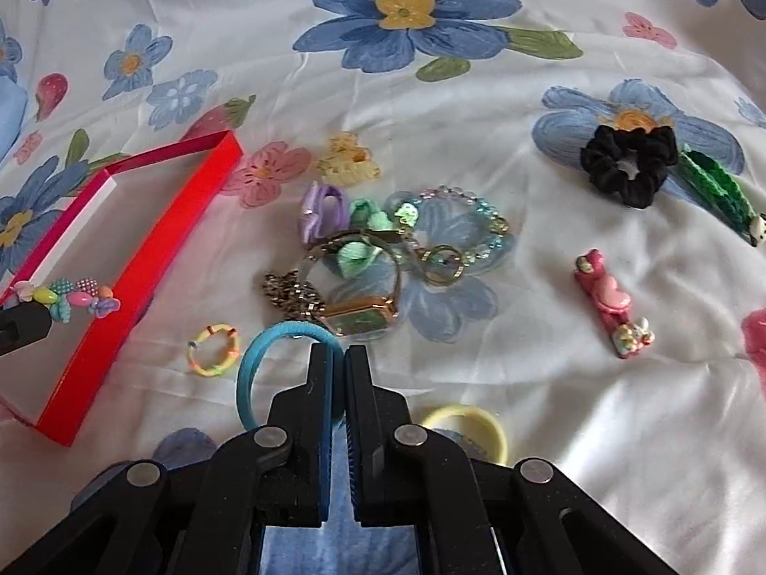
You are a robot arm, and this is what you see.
If the pink clip @ [611, 305] gets picked up only if it is not closer to the camera than the purple clip @ [320, 206], does the pink clip @ [611, 305] get picked up?
no
If the lens is focused on the purple clip @ [320, 206], should I tell the photographer to turn the focus nearer or farther to sharpen the pink clip @ [611, 305]?
nearer
Is the yellow clip @ [347, 159]'s pixel column index in the image lower than the pink clip @ [611, 305]'s?
yes
Which of the pink clip @ [611, 305] or the black scrunchie @ [627, 164] would a wiper moving upward from the image's bottom border reach sooner?
the pink clip
Seen from the camera, is the motion right or left when the hand shifts sideways from where the yellow clip @ [347, 159] is to where the pink clip @ [611, 305] is?
right
In a left-right mirrored copy of the photo, which side of the black scrunchie @ [627, 164] is the purple clip @ [320, 206] on, left or right?
right
